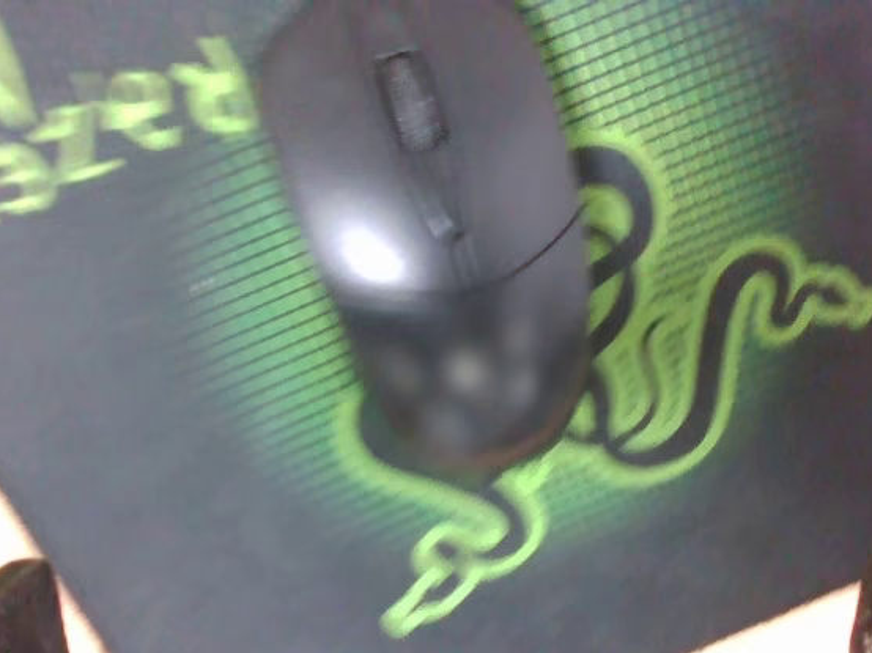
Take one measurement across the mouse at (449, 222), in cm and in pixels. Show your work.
True span ≈ 5.4 cm
Endpoints: (318, 266), (575, 181)
Span in pixels = √((575 - 318)² + (266 - 181)²) = 271 px
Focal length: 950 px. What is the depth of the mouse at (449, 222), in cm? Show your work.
Depth = focal length × true span / span in pixels = 950 × 5.4 / 271 = 18.9 cm
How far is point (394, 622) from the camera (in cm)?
25.4
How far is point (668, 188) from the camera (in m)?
0.225
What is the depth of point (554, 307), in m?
0.194
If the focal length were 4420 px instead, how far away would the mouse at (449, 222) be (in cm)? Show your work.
Depth = focal length × true span / span in pixels = 4420 × 5.4 / 271 = 88.1 cm
